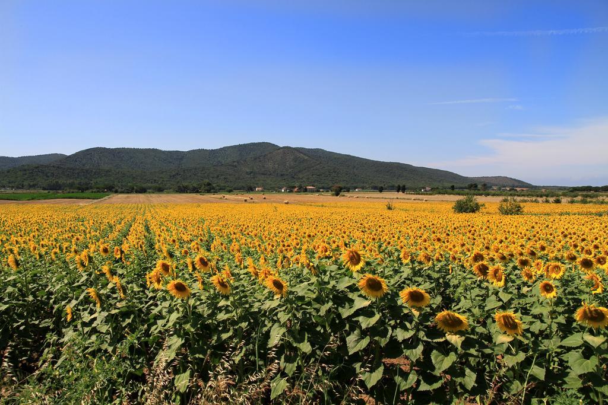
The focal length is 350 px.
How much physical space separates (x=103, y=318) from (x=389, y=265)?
394cm

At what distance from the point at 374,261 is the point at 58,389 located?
417 centimetres

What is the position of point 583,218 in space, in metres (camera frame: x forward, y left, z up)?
(16.41, -13.00, -0.75)

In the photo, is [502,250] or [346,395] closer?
[346,395]

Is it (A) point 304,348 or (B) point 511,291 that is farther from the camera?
(B) point 511,291

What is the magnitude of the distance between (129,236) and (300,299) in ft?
25.8

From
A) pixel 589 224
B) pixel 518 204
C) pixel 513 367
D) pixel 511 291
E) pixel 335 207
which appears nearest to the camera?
pixel 513 367

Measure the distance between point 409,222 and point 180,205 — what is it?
34104 millimetres

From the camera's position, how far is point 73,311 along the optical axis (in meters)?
4.93

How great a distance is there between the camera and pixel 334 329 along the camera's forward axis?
4.00 m

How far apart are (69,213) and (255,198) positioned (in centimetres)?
5303

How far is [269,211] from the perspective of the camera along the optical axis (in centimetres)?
2756

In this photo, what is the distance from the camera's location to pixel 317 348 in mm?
3893

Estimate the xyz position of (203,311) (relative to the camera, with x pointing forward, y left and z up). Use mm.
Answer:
(4027, 1143, -1248)

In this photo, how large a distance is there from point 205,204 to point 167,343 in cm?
4193

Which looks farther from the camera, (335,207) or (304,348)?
(335,207)

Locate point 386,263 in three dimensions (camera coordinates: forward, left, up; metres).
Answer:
(5.15, -1.20, -0.89)

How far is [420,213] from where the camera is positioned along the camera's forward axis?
25.6 m

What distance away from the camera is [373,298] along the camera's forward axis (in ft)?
11.4

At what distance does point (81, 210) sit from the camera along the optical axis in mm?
31062

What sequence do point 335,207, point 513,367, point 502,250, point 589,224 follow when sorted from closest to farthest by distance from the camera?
point 513,367, point 502,250, point 589,224, point 335,207

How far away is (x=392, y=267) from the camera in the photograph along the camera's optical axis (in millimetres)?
5020

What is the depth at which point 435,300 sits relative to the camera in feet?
13.2
